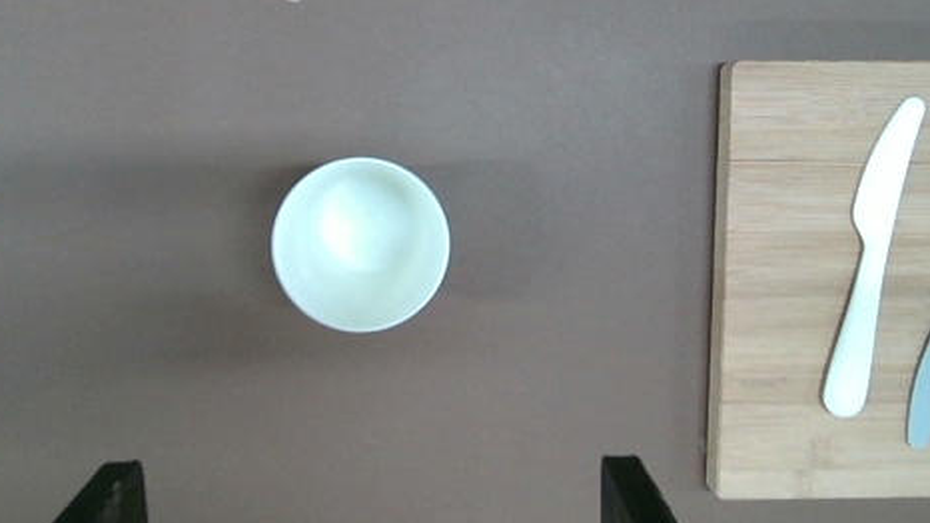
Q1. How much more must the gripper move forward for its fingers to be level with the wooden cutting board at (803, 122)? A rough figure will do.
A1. 25 cm

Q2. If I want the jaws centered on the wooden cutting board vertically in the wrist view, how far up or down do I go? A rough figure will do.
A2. up by 7 cm

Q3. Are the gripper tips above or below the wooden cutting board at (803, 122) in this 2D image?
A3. below

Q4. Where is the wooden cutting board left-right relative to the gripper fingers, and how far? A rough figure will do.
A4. right by 21 cm

